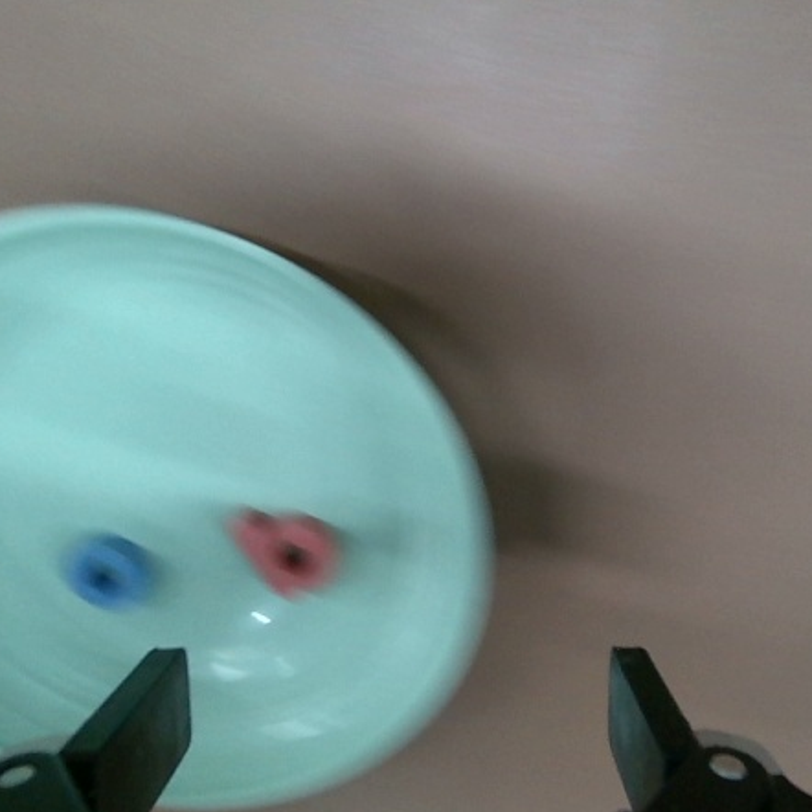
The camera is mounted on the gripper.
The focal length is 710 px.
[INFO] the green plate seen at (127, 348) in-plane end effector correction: left 83 mm and up 71 mm
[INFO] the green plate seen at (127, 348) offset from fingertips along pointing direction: 50 mm
